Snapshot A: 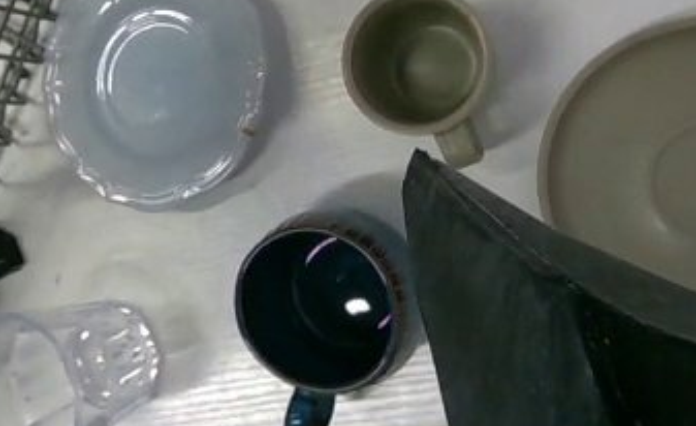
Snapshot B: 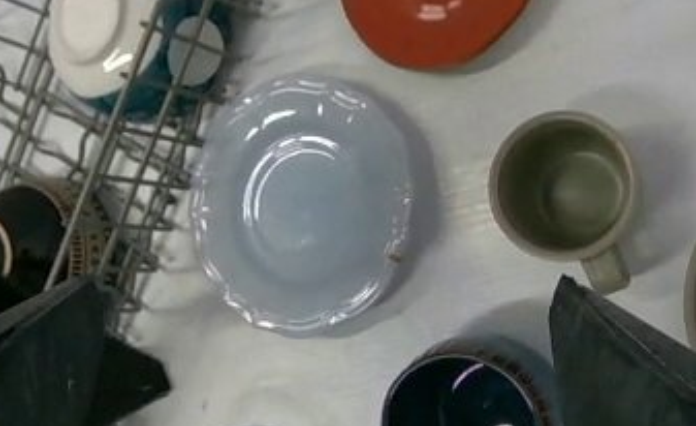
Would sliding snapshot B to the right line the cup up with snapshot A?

no

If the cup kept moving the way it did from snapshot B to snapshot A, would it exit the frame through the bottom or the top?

the top

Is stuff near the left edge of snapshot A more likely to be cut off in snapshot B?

no

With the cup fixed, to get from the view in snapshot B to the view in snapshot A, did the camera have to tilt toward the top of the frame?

no

